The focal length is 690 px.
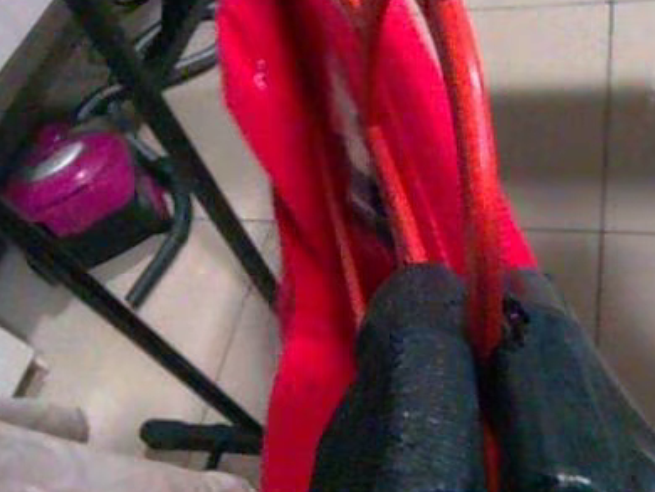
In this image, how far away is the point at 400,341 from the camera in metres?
0.068

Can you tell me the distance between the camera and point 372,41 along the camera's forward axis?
12.7 centimetres

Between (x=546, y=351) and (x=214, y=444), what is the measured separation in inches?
36.27

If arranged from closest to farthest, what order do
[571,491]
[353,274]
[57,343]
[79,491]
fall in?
[571,491], [353,274], [79,491], [57,343]

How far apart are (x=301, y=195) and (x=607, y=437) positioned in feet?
0.483

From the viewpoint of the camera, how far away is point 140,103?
661 millimetres

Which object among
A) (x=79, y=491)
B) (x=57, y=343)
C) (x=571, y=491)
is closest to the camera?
(x=571, y=491)

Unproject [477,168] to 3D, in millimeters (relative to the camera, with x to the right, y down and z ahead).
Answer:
(15, -8, 68)

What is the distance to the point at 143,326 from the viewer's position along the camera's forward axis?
0.702 meters

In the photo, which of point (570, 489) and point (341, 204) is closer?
point (570, 489)

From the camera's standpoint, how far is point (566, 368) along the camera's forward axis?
66mm

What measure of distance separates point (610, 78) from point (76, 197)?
34.08 inches

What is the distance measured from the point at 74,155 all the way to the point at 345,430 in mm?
1093

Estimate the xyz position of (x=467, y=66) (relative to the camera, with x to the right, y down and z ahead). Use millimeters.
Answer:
(14, -18, 68)

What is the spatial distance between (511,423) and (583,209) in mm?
963

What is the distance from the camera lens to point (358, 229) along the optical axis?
17.6cm

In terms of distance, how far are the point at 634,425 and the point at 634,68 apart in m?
1.144

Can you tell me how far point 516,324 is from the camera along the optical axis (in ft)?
0.237

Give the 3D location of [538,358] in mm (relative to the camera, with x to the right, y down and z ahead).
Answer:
(22, 12, 67)

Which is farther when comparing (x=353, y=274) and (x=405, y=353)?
(x=353, y=274)

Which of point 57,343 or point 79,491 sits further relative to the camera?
point 57,343

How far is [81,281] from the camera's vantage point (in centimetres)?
60.9

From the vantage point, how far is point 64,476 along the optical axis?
37.4 centimetres
